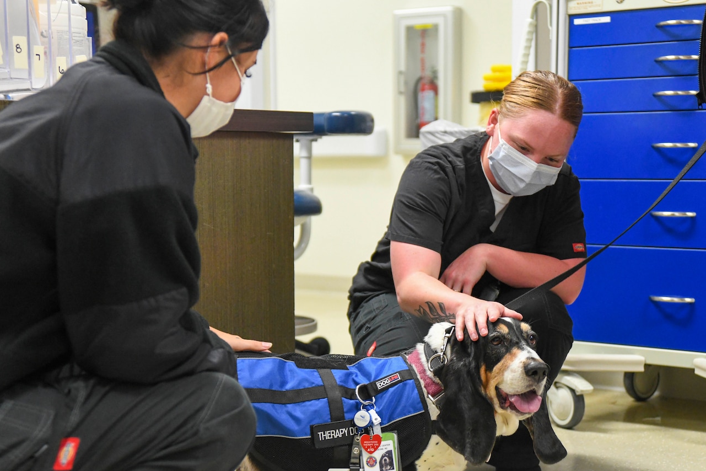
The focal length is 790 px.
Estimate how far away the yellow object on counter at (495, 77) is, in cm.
330.5
